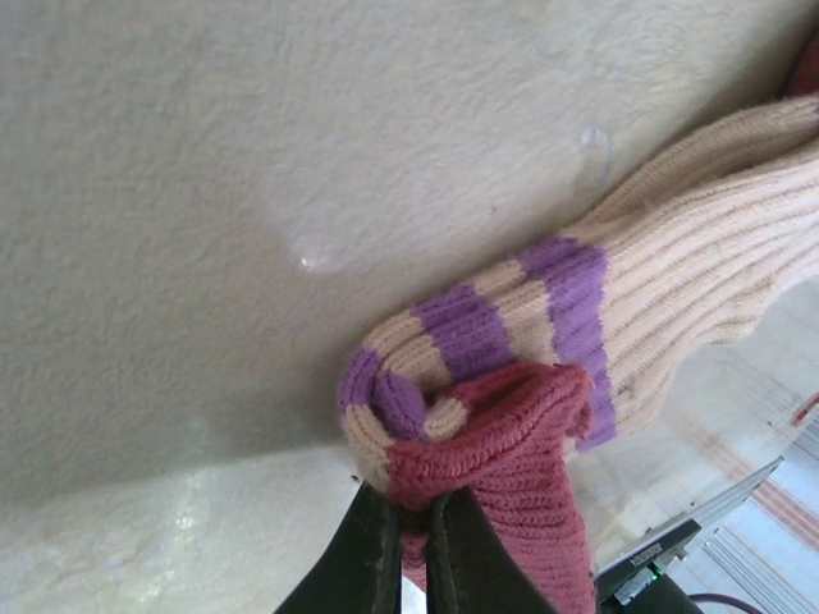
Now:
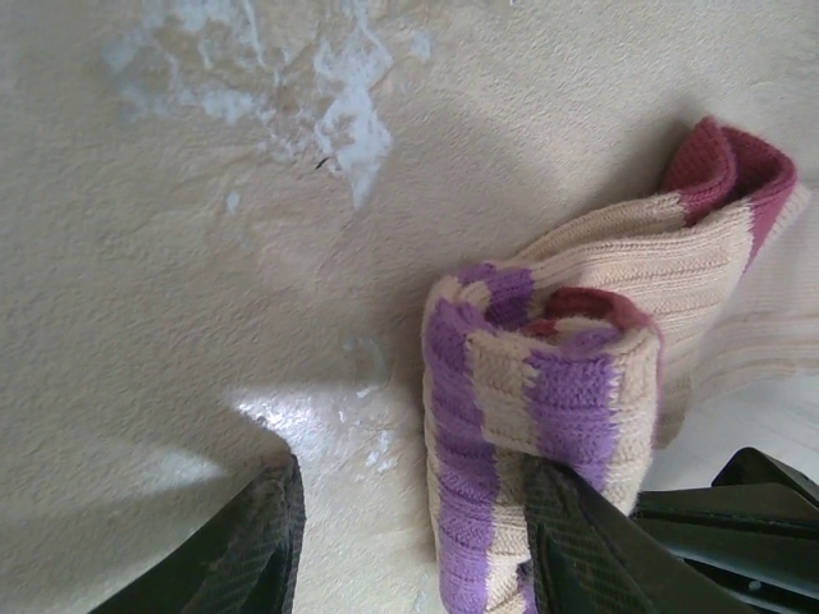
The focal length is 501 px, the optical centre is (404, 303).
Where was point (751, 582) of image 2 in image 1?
out of view
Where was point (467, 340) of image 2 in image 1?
moved
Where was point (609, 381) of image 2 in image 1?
moved
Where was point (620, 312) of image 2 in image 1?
on the gripper
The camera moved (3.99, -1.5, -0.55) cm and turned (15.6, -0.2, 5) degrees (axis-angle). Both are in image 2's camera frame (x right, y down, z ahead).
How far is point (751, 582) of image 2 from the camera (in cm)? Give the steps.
Same point in image 1: out of view, so can't triangulate
Depth ≈ 10.9 cm
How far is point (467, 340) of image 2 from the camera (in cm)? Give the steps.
Same point in image 1: it moved, so can't triangulate
Depth ≈ 8.4 cm
